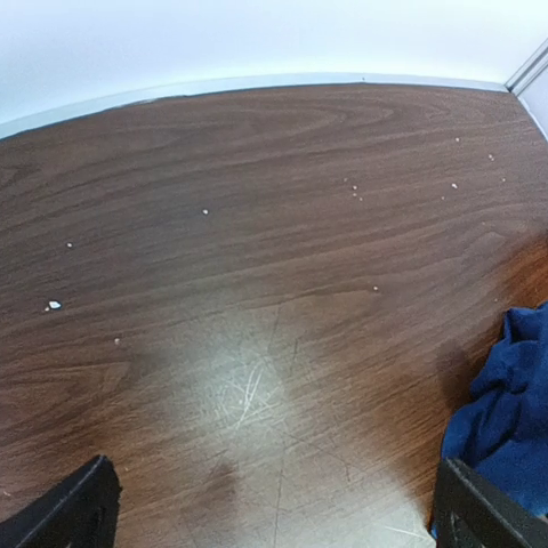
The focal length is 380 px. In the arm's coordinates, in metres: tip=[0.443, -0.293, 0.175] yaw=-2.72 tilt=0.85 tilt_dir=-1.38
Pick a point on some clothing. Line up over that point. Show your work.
Clothing: pixel (542, 428)
Spot straight below the gripper: (214, 454)
Error right in the picture ≈ 0.221 m
Error up in the picture ≈ 0.003 m
Picture right, in the arm's axes = (cos(yaw), sin(yaw)) = (cos(-2.72), sin(-2.72)) = (-0.912, -0.409)
Picture up, in the arm's axes = (-sin(yaw), cos(yaw)) = (0.409, -0.912)
Move = error right * picture right + error up * picture up = 0.221 * (-0.912, -0.409) + 0.003 * (0.409, -0.912) = (-0.200, -0.093) m
Target = tip + move = (0.443, -0.293) + (-0.200, -0.093) = (0.243, -0.386) m
Distance to move = sqrt((-0.200)^2 + (-0.093)^2) = 0.221 m
Already lined up (within 0.02 m)? 0.221 >= 0.02, so no
